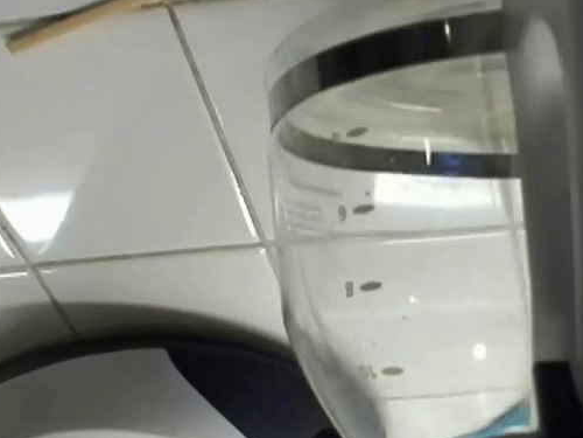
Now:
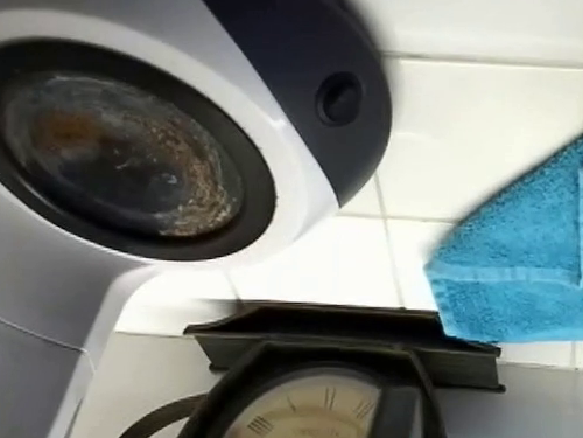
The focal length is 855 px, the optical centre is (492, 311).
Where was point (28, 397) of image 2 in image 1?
out of view
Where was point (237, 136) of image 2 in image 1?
out of view
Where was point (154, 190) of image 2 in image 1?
out of view
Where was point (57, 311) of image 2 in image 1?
out of view
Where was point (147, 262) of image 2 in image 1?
out of view
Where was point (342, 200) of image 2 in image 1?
out of view
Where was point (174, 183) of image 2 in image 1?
out of view
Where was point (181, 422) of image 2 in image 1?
out of view
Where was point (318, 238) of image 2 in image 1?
out of view
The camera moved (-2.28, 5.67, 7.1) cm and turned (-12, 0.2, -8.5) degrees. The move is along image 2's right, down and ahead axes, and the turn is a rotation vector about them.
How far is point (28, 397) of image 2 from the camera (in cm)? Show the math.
Match in image 1: out of view, so can't triangulate
Depth by eye ~ 40.3 cm
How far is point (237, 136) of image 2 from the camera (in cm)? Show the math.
Match in image 1: out of view, so can't triangulate
Depth by eye ~ 36.6 cm
